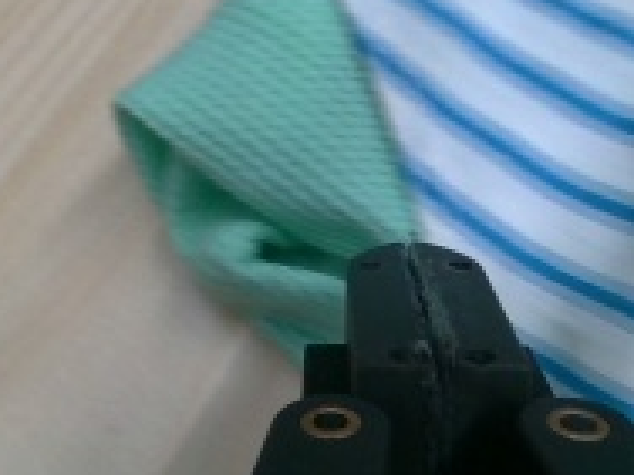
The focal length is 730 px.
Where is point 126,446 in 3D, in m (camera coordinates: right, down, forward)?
(-0.034, 0.037, 0.131)

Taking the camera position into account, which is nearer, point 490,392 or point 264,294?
point 490,392

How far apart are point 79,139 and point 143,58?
0.079ft

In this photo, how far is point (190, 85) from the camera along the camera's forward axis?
0.403ft

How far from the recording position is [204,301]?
142mm

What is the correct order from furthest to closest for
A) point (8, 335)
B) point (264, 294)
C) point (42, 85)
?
point (42, 85) > point (8, 335) > point (264, 294)

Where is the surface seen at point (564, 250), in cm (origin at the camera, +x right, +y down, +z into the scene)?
(4.1, 0.2, 11.9)

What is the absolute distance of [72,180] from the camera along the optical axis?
15.4cm

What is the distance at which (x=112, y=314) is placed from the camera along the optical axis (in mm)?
141

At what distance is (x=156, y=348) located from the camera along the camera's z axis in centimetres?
13.8

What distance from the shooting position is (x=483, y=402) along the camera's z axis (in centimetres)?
7.6

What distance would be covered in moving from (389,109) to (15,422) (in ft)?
0.293

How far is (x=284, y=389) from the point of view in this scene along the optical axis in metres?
0.133

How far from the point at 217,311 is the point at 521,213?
2.33 inches

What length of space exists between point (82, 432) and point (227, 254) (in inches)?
1.77

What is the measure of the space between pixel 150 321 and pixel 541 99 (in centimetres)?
8.5

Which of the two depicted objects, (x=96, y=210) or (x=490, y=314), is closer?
(x=490, y=314)

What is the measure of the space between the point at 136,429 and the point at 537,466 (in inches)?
3.40

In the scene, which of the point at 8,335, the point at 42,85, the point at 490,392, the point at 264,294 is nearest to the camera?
the point at 490,392

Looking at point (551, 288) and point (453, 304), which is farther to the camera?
point (551, 288)

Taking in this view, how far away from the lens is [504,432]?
0.245 ft

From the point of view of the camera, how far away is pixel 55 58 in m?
0.167

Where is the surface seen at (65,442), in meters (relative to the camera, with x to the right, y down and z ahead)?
(-0.045, 0.037, 0.132)
